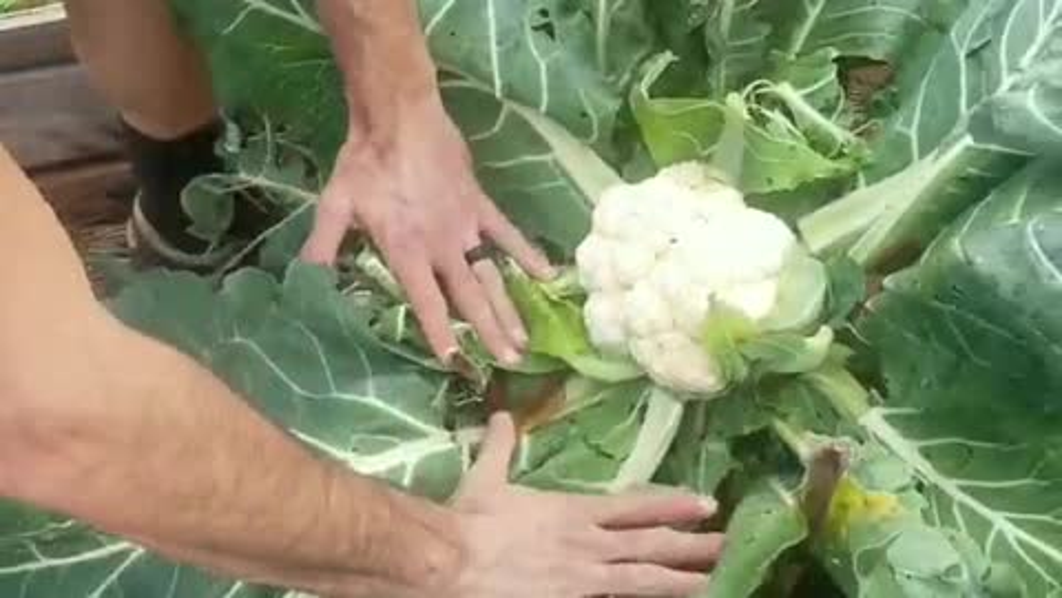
Estimate the real-world distance between the cauliflower plant at pixel x=682, y=273 and the black sock at pixel x=171, y=178. Roughly is fine. Write numbers in words. Answer: sixty-eight centimetres
How far is it from point x=686, y=291 over to point x=516, y=348? Roughly is fine. Write numbers in words. Answer: fourteen centimetres
What depth would a depth sensor at the camera report for the black sock at pixel x=171, y=178? Roughly is fine. Write numbers in words. Answer: three hundred centimetres
